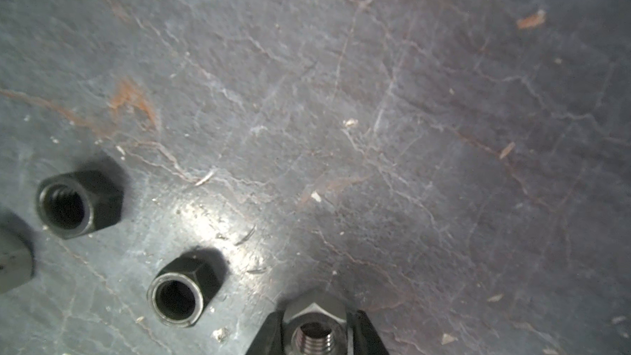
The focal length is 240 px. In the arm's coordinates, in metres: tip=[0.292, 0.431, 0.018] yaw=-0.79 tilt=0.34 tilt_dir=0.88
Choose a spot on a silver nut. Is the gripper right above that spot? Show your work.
Silver nut: at (315, 306)
Spot straight below the gripper: (316, 329)
Error right in the picture ~ -0.001 m
Error up in the picture ~ 0.013 m
Picture right, in the arm's axes = (cos(yaw), sin(yaw)) = (cos(-0.79), sin(-0.79)) = (0.704, -0.710)
Picture up, in the arm's axes = (-sin(yaw), cos(yaw)) = (0.710, 0.704)
Move = error right * picture right + error up * picture up = -0.001 * (0.704, -0.710) + 0.013 * (0.710, 0.704) = (0.009, 0.010) m
New position = tip + move = (0.292, 0.431) + (0.009, 0.010) = (0.301, 0.441) m
Length of the move = sqrt(0.009**2 + 0.010**2) = 0.013 m
Lined up (within 0.02 m)? 0.013 < 0.02, so yes
